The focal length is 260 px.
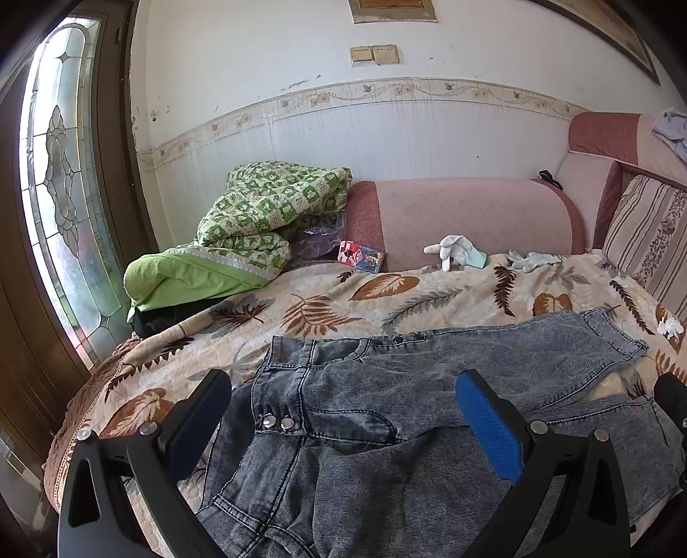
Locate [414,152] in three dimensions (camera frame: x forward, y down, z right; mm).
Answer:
(801, -500, 251)

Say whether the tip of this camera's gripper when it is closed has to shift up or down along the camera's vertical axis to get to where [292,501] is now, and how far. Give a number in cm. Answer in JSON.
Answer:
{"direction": "down", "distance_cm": 13.8}

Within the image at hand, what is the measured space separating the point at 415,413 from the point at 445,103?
969 millimetres

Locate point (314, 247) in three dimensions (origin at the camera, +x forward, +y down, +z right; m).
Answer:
(0.711, -0.133, -0.075)

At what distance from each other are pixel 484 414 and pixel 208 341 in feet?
1.630

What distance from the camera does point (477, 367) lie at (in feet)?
1.035

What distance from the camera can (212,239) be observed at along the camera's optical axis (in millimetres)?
552

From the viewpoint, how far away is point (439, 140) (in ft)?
2.522

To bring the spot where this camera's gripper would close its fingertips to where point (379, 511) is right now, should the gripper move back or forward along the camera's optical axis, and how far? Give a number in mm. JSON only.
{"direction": "forward", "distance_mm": 23}

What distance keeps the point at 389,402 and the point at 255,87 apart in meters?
1.065

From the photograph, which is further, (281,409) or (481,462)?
(281,409)

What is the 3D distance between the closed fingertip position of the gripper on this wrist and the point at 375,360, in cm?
22.6

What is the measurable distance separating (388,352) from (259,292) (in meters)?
0.352

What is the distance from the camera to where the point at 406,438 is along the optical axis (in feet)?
0.747

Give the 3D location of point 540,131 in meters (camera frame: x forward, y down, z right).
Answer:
(0.673, -0.656, 0.794)

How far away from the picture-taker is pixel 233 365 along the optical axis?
0.394 meters

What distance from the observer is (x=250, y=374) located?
36.5 centimetres

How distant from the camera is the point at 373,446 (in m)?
0.227

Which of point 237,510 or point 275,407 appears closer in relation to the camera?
point 237,510

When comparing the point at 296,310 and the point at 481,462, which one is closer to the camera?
the point at 481,462

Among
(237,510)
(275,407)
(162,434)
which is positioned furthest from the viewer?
(275,407)

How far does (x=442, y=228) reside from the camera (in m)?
0.634

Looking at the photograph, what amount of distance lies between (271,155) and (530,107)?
105.4 cm

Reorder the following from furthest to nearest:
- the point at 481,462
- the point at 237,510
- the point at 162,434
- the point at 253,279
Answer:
the point at 253,279, the point at 481,462, the point at 237,510, the point at 162,434

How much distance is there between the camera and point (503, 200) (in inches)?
24.40

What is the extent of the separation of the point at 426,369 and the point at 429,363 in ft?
0.067

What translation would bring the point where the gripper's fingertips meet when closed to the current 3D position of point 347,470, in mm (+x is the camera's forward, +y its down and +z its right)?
(57, 113, 4)
